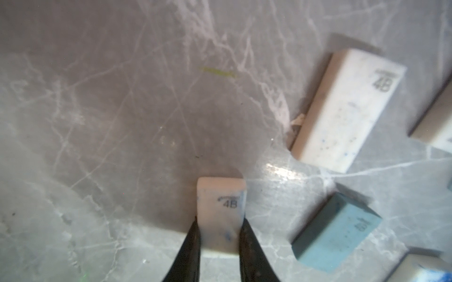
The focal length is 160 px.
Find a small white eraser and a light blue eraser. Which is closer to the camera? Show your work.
Small white eraser: pixel (361, 78), depth ≈ 6.1 cm
Light blue eraser: pixel (346, 220), depth ≈ 8.2 cm
Depths: 6.1 < 8.2
Closer: small white eraser
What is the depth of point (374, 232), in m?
0.10
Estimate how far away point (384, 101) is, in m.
0.06
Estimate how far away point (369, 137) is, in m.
0.08
